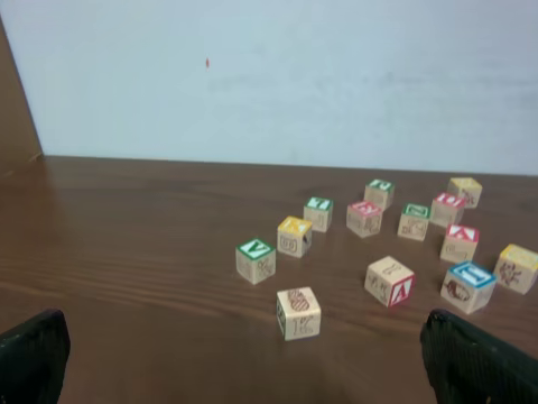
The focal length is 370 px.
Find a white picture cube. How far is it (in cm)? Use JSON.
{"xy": [298, 306], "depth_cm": 29.8}
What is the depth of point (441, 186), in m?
0.541
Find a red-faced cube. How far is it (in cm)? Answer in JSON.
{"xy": [447, 203], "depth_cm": 43.7}
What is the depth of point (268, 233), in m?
0.447
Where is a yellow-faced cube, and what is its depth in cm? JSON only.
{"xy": [520, 263], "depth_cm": 33.5}
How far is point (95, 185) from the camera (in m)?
0.587
